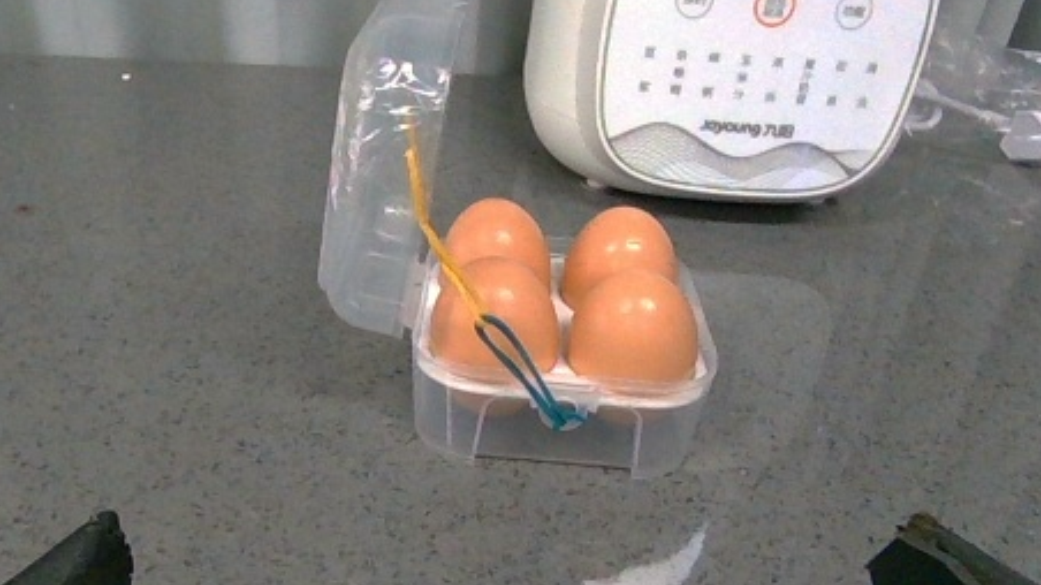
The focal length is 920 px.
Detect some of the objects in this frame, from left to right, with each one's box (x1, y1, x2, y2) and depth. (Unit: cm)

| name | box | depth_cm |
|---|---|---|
| brown egg | [428, 258, 560, 380] | 29.0 |
| brown egg | [444, 198, 550, 288] | 32.6 |
| brown egg | [560, 207, 677, 309] | 32.9 |
| brown egg | [567, 269, 698, 385] | 28.9 |

